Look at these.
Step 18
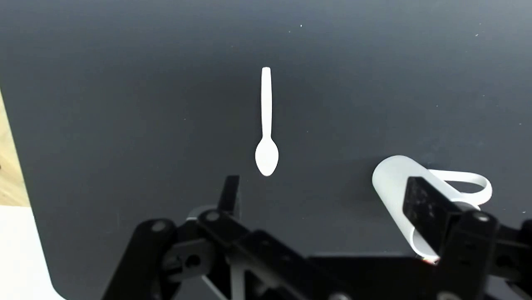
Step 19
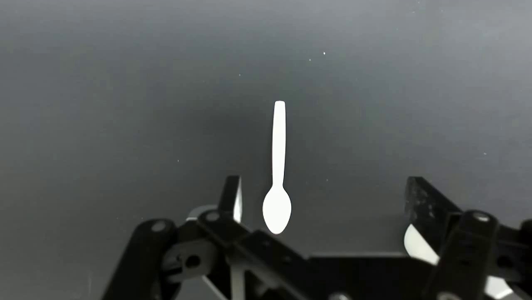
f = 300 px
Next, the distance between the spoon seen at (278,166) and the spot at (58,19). Straight line: 9.8 inches.
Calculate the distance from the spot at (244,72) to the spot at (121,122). It's about 5.3 inches.
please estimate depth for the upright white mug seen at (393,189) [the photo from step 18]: The camera is 15.3 inches from the upright white mug seen at (393,189).
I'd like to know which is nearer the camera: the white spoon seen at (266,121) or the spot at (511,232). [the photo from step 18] That's the spot at (511,232).
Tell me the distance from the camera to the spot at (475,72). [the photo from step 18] Close to 15.8 inches.
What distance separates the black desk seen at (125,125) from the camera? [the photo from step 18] The black desk seen at (125,125) sits about 15.6 inches away.
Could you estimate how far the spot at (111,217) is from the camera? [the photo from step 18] The depth is 17.8 inches.
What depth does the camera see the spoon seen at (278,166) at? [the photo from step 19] Estimated at 13.1 inches.
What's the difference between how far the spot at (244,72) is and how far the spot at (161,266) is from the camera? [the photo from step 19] The spot at (244,72) sits 8.2 inches further back.
